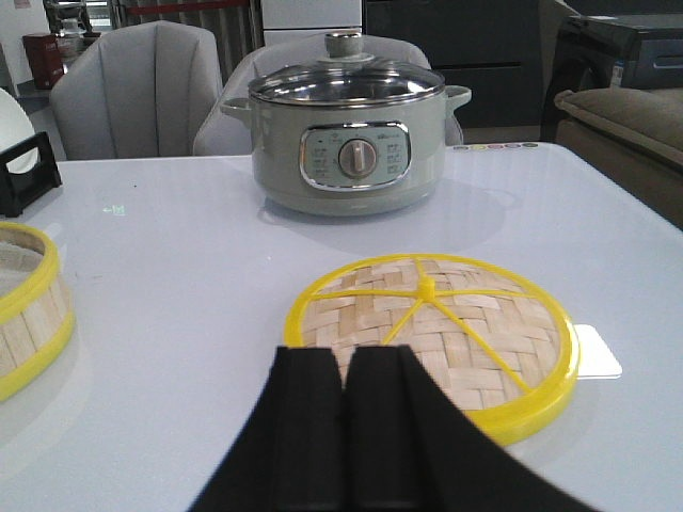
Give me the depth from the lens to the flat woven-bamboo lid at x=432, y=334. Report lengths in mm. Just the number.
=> 363
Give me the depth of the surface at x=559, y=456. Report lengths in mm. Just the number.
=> 313
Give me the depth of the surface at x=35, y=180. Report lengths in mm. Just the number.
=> 717
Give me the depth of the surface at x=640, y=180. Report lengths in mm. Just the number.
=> 1264
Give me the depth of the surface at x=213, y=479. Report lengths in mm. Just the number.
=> 74
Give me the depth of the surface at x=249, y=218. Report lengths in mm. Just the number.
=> 646
